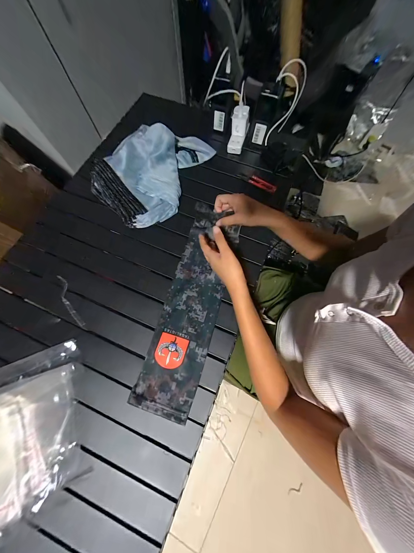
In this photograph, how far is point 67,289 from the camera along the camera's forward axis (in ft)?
1.353

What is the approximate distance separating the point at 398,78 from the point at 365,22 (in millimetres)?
304

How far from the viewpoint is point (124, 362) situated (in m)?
0.376

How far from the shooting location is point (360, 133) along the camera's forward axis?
1.064m

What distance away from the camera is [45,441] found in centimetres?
32.4

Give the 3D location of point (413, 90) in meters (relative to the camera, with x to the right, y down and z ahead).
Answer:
(1.033, -0.926, 0.901)

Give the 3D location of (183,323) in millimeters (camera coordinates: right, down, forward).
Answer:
(-50, 101, 390)

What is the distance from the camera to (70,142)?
664mm

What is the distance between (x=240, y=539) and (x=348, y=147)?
75.61 inches

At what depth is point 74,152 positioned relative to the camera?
683 mm

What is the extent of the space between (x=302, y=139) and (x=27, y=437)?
1.685 meters

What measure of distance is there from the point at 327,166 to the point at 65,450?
154.0cm

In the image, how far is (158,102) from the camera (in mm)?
610

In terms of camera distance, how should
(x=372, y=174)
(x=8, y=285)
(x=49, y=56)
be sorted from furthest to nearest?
(x=372, y=174), (x=49, y=56), (x=8, y=285)

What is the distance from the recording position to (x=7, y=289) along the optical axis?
422mm

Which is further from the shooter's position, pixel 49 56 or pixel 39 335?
pixel 49 56

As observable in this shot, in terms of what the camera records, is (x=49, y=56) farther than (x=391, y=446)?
Yes

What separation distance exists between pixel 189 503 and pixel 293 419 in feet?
2.441

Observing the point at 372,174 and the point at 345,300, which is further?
the point at 372,174

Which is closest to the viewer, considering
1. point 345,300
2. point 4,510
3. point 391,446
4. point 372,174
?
point 391,446

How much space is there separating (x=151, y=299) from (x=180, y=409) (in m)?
0.224

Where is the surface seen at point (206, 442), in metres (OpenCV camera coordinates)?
(-0.002, 0.657, 0.713)

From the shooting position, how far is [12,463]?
1.020 ft
